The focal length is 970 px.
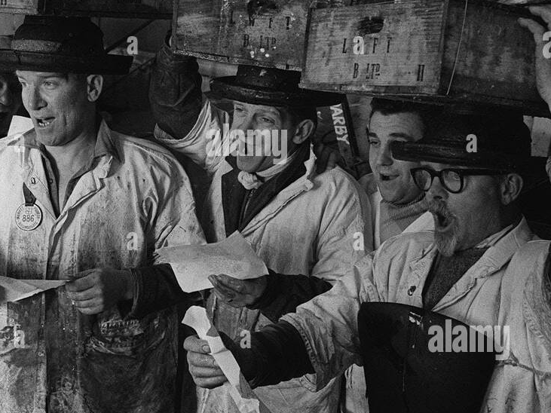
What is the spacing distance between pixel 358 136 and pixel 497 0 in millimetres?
2032

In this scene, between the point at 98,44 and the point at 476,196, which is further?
the point at 98,44

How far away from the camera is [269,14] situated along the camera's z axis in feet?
11.0

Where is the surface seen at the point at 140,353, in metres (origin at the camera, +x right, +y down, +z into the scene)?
(-0.54, 0.59, 3.90)

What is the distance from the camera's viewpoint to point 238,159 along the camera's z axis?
146 inches

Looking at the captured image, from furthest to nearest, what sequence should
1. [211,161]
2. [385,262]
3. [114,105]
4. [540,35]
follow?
1. [114,105]
2. [211,161]
3. [385,262]
4. [540,35]

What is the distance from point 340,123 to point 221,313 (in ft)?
3.50

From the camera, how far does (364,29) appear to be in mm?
2995

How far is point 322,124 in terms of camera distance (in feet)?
14.4

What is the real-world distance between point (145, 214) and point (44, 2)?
3.01 ft

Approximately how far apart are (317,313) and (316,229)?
1.18 feet

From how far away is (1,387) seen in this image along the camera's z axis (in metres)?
3.91

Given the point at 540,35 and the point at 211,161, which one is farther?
the point at 211,161

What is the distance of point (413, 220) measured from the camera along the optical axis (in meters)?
3.77

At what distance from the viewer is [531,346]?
3.14 m

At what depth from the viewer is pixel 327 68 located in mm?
3105

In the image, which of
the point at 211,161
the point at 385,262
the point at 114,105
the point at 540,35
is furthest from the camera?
the point at 114,105

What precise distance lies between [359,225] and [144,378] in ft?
3.53

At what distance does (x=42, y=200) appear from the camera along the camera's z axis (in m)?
3.75

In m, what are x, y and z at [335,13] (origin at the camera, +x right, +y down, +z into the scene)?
(0.19, -0.62, 3.09)

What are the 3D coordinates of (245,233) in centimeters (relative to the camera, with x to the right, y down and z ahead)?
(-12, 10, 374)

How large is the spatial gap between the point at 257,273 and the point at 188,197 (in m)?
0.55
